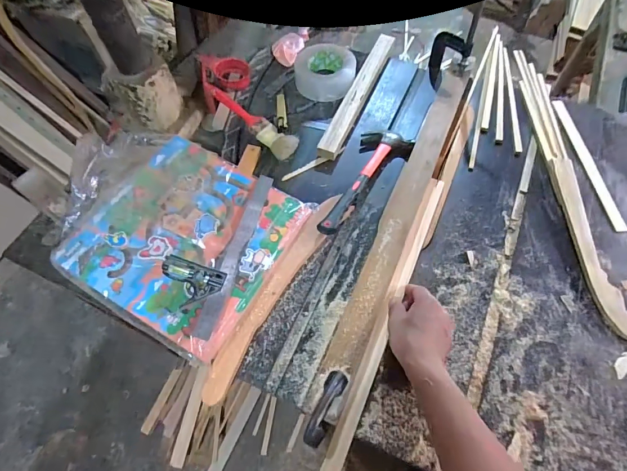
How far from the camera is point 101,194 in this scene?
2.094 feet

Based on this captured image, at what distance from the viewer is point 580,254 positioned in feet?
2.005

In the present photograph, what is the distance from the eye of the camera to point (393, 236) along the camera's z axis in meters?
0.607

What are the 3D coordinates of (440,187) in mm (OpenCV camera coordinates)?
(233, -88, 693)

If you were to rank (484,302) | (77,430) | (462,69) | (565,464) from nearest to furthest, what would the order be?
(565,464) → (484,302) → (462,69) → (77,430)

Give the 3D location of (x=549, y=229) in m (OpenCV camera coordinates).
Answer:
(0.403, -0.011, 0.646)

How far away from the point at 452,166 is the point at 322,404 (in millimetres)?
490

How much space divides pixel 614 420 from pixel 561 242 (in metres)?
0.268

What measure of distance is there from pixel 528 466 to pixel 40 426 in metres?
1.525

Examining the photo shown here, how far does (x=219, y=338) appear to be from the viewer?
0.551 meters

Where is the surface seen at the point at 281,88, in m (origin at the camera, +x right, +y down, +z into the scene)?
(-0.072, -0.326, 0.836)

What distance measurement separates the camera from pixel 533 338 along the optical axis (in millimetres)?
558

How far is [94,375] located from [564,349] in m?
1.457

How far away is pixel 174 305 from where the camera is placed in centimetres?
56.8

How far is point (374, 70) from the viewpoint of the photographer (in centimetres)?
81.6

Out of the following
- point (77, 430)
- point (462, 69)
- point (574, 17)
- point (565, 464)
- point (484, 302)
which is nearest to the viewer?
point (565, 464)

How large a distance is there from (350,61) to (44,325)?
156.6 cm

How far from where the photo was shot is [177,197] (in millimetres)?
638

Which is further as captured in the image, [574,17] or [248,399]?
[574,17]

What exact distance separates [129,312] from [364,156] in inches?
19.25

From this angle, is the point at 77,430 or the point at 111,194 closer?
the point at 111,194

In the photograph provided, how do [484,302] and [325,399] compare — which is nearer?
[325,399]

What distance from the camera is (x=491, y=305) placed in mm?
585
